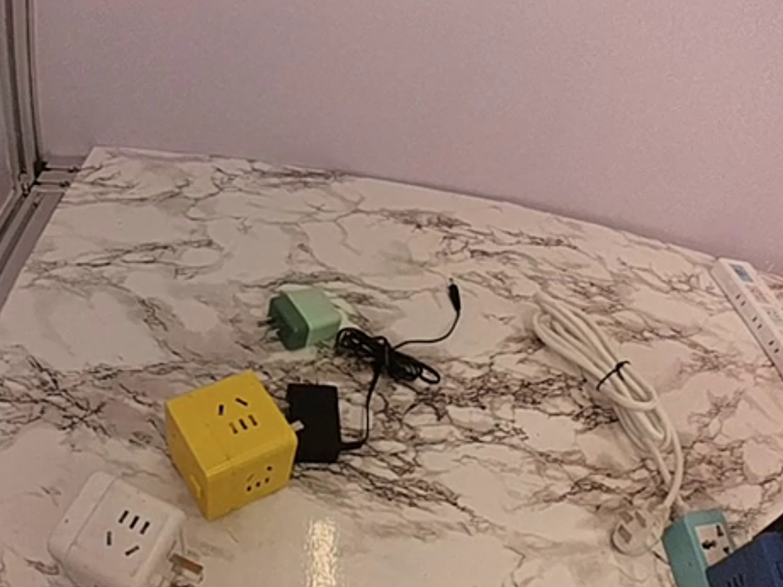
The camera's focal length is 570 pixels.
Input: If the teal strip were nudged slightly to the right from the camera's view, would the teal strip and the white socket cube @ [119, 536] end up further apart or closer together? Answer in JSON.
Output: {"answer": "further apart"}
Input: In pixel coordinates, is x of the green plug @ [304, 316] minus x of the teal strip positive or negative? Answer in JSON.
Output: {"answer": "negative"}
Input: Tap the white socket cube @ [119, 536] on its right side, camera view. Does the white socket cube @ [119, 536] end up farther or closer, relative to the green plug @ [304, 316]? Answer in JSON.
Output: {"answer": "farther"}
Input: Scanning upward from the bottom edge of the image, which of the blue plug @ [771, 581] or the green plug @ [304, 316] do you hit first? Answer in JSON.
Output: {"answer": "the blue plug"}
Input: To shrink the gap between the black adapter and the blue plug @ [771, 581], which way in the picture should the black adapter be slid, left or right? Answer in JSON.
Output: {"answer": "right"}
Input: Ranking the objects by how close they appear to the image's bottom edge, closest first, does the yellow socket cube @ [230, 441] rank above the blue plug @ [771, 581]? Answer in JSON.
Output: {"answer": "no"}
